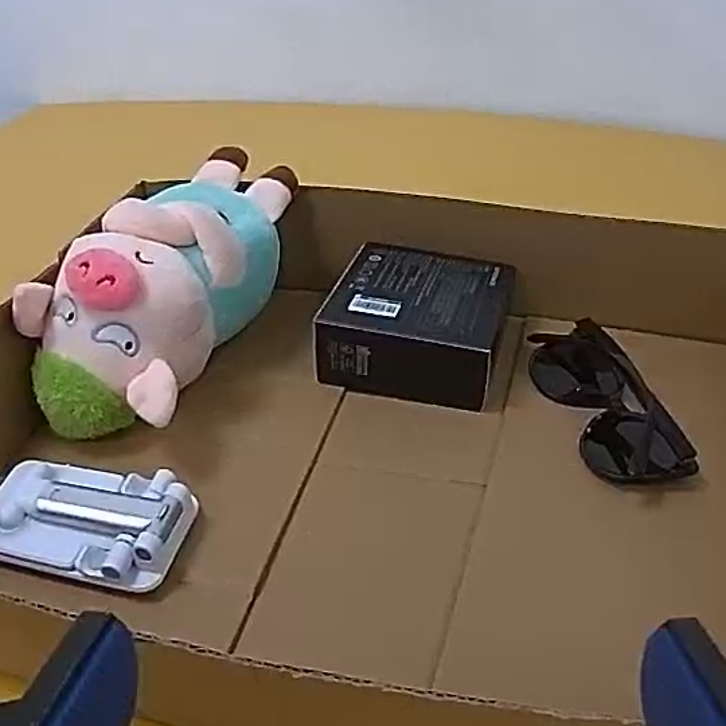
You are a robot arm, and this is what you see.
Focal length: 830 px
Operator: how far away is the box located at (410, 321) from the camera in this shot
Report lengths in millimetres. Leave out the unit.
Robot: 455
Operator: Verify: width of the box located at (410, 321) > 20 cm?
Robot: No.
